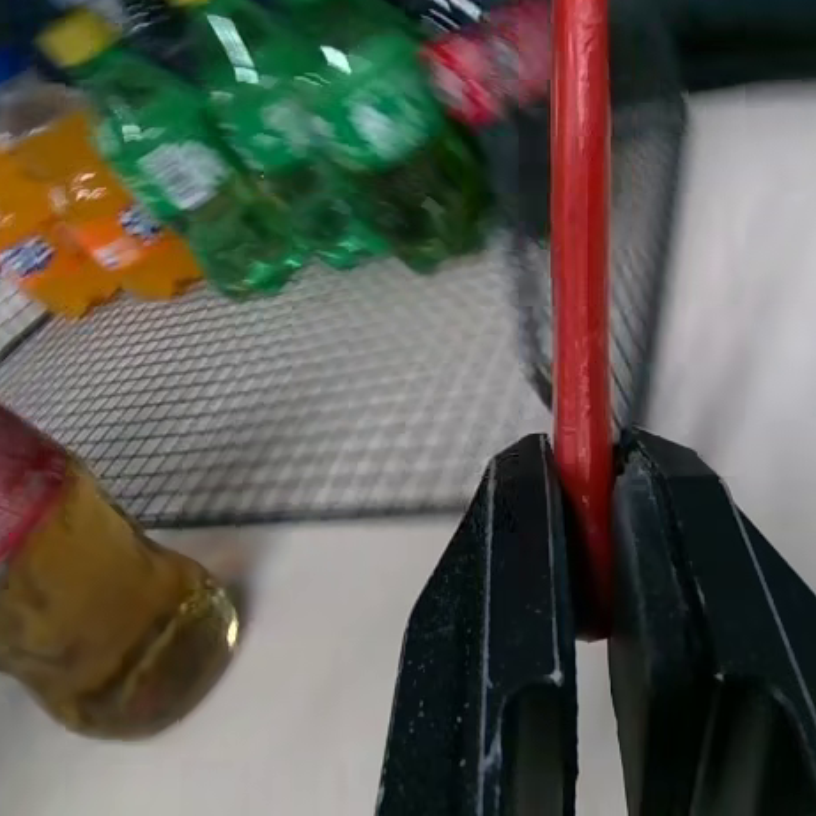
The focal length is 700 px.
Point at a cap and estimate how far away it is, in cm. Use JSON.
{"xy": [80, 36], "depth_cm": 31.1}
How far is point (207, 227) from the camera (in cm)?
36.0
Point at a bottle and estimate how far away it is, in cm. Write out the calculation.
Pixel: (161, 144)
Edges: (127, 187), (209, 122)
Size in the image = √((209 - 127)² + (187 - 122)²) = 105 px
Actual size ≈ 5.2 cm
Depth = focal length · actual size / size in the image = 700 · 5.2 / 105 = 34.7 cm
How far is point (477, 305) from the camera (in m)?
0.312
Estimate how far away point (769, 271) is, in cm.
25.7
